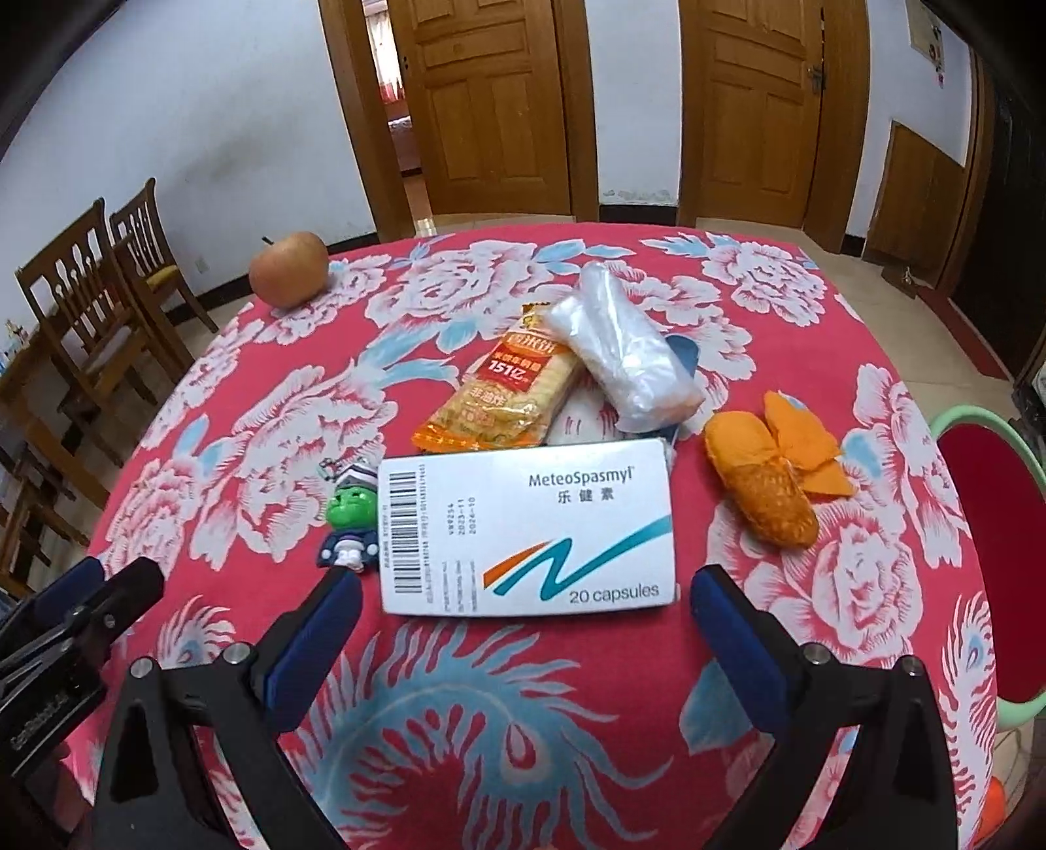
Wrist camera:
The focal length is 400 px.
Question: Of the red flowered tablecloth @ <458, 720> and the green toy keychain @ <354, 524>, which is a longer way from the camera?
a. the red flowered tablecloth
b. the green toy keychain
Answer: b.

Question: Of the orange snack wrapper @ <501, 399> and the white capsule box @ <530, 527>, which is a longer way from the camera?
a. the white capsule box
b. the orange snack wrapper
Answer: b.

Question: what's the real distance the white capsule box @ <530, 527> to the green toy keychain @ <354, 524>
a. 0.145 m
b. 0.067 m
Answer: b.

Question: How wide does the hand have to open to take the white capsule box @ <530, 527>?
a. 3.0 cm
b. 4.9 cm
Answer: b.

